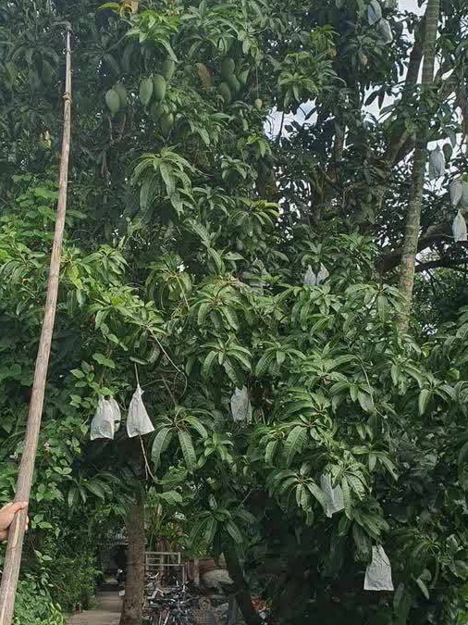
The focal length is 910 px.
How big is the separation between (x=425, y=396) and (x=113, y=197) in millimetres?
2214

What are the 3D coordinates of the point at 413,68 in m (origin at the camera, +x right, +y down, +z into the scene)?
(1.26, -1.72, 6.63)

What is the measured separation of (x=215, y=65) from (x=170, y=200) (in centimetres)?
107

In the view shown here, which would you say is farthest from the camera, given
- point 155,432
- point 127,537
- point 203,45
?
point 127,537

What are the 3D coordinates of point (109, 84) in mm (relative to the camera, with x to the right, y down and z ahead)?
(-721, -1317, 5240)

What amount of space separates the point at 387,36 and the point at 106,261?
3.17m

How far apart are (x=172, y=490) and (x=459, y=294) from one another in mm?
3217

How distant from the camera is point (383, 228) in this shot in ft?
22.4

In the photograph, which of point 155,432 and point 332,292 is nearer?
point 155,432

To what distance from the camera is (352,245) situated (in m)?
5.63

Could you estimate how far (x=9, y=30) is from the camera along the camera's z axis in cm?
536

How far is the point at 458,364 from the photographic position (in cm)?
409

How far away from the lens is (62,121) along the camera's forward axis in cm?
521

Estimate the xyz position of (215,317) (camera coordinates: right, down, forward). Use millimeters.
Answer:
(-86, 20, 4195)

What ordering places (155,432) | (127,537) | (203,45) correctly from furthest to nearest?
(127,537) → (203,45) → (155,432)

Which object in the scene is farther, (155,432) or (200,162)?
(200,162)

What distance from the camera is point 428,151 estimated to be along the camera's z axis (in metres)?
6.08

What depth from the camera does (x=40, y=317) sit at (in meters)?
3.95

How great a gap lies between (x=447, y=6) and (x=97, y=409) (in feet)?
13.7

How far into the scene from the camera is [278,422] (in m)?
4.01

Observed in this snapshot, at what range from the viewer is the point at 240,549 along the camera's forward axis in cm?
450

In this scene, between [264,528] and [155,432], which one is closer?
[155,432]

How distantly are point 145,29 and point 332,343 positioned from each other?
1.83 meters
